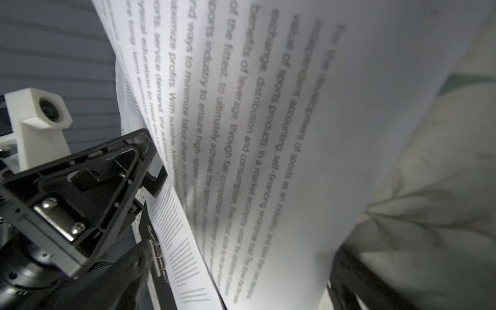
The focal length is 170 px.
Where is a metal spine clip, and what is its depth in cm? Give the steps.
Position in the image: (159, 264)
Edges: (149, 225), (161, 274)
Size in the image = sqrt((161 - 149)^2 + (274 - 225)^2) = 50 px
Real size ≈ 11.0 cm
Distance = focal length * real size / size in the image = 170 * 11.0 / 50 = 37.4 cm
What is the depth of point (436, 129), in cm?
5.9
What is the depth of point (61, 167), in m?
0.108
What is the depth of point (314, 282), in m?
0.101
